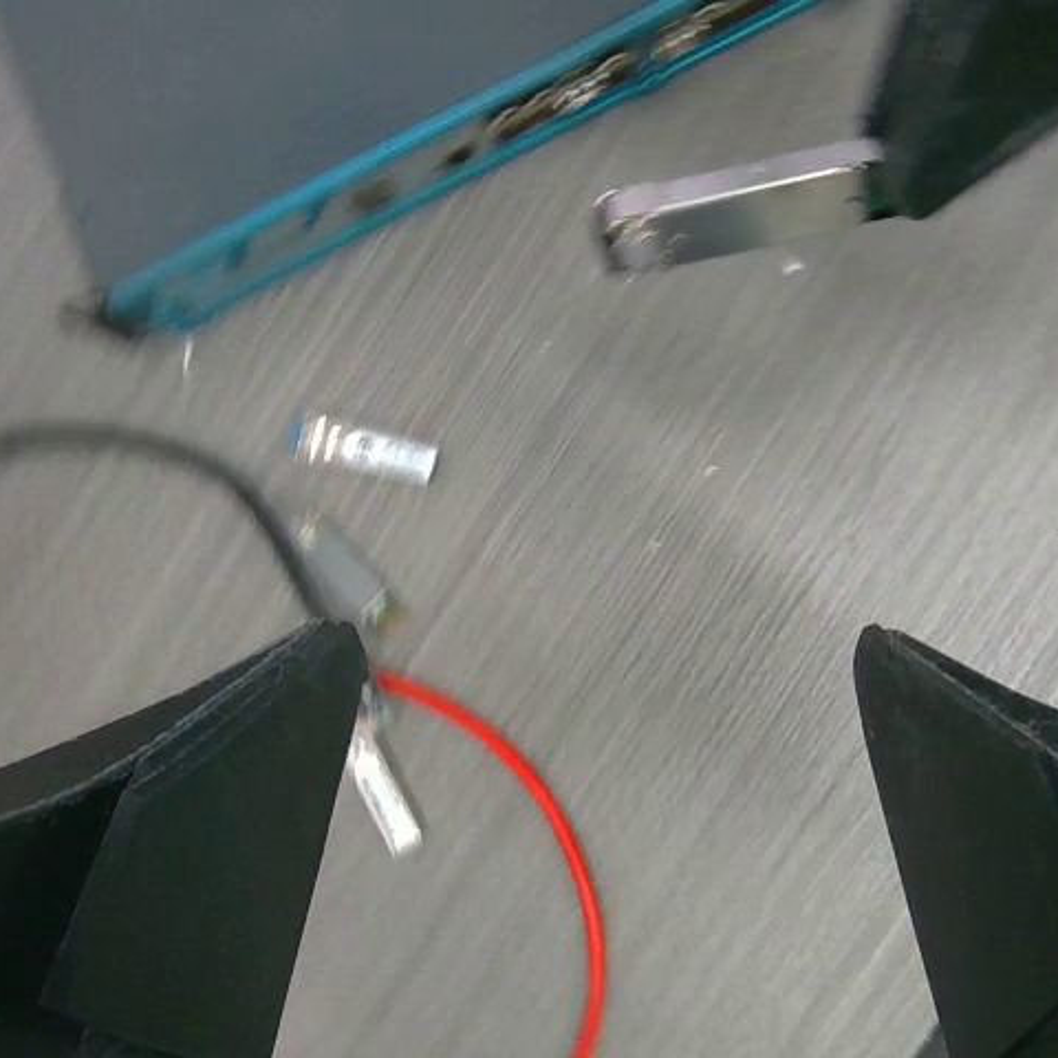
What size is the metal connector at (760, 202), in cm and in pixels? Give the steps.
Physical span ~ 4.8 cm
Opposite edges: (600, 237), (867, 180)
Span in pixels = sqrt((867 - 600)**2 + (237 - 180)**2) = 273 px
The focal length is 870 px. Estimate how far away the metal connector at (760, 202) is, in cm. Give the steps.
Depth = focal length * physical span / span in pixels = 870 * 4.8 / 273 = 15.3 cm
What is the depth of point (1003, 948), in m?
0.09
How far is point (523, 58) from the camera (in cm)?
28.9
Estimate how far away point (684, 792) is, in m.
0.31
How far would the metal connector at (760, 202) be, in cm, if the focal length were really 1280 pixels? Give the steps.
Depth = focal length * physical span / span in pixels = 1280 * 4.8 / 273 = 22.5 cm
